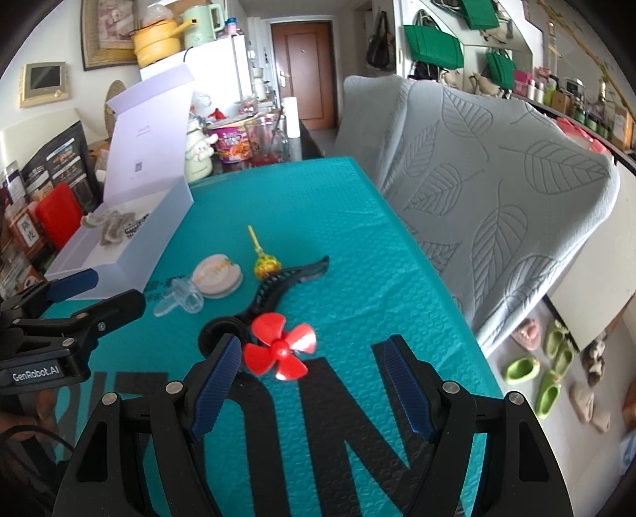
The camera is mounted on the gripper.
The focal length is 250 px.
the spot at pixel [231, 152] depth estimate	52.0cm
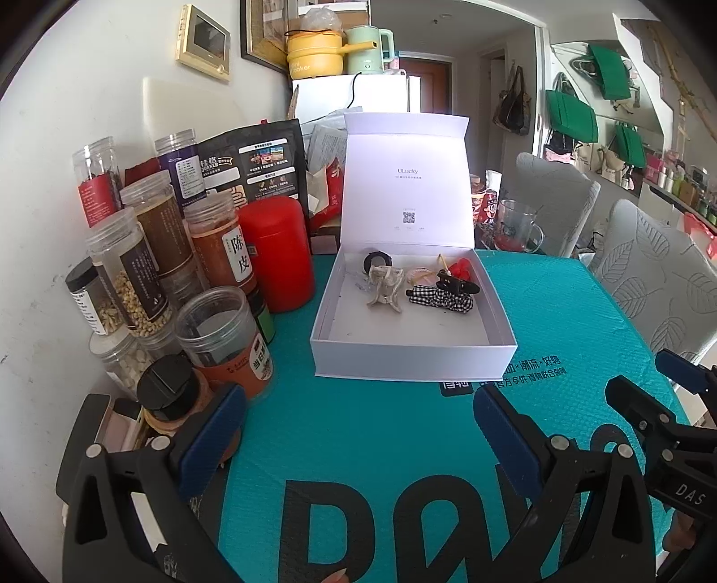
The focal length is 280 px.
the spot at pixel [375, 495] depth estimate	19.5cm
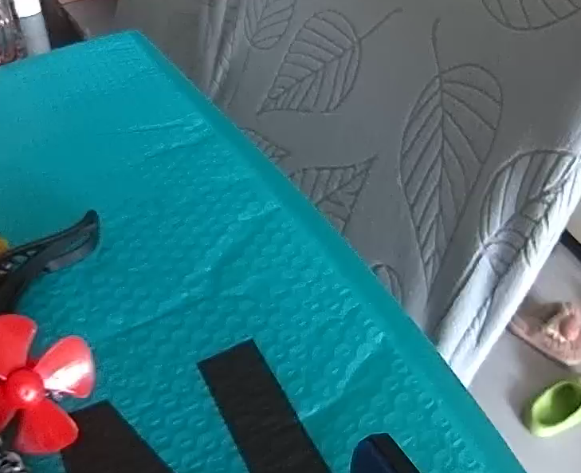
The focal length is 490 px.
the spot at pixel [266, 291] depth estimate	20.5cm
